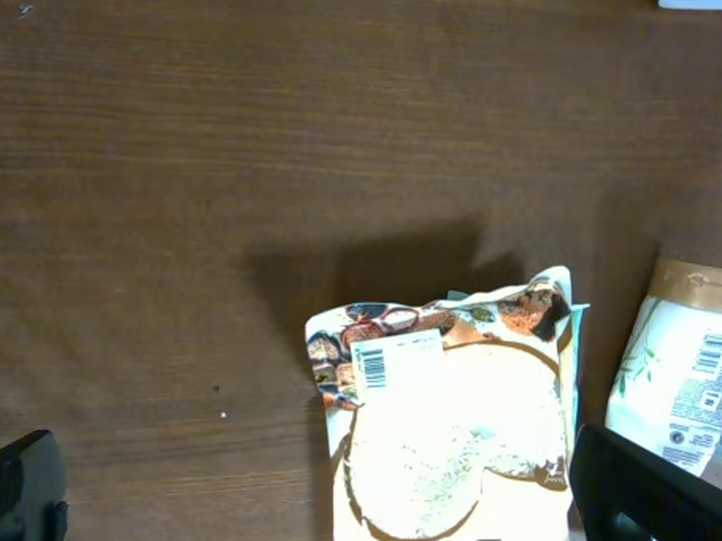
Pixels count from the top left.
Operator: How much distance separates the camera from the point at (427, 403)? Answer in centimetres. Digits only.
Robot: 29.5
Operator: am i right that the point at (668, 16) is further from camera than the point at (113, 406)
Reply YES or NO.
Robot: YES
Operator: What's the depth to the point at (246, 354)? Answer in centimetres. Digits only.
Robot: 29.9
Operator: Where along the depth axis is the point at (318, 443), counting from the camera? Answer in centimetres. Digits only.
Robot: 31.5
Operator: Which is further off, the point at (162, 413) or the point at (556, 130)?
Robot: point at (556, 130)
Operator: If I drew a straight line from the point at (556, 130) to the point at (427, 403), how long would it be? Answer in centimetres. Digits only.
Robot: 19.3
